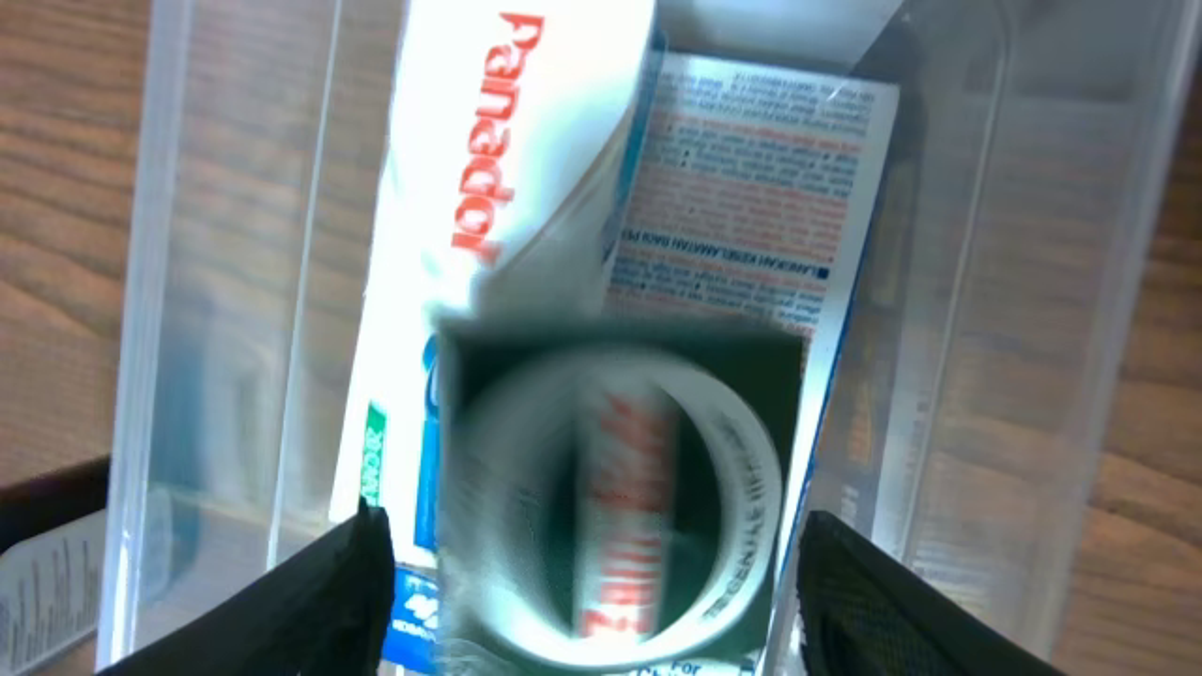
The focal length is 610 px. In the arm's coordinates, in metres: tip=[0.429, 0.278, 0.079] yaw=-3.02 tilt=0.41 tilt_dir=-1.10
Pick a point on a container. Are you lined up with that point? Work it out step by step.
Container: pixel (1045, 83)
Spot straight below the gripper: (612, 511)
Offset right in the picture ≈ 0.105 m
Offset up in the picture ≈ 0.098 m
Picture right, in the arm's axes = (cos(yaw), sin(yaw)) = (cos(-3.02), sin(-3.02)) = (-0.993, -0.121)
Picture up, in the arm's axes = (-sin(yaw), cos(yaw)) = (0.121, -0.993)
Move = offset right · picture right + offset up · picture up = 0.105 · (-0.993, -0.121) + 0.098 · (0.121, -0.993) = (-0.092, -0.110) m
Target = tip + move = (0.429, 0.278) + (-0.092, -0.110) = (0.337, 0.168) m
Length of the move = √((-0.092)² + (-0.110)²) = 0.143 m
Lined up (within 0.02 m)? 0.143 ≥ 0.02, so no
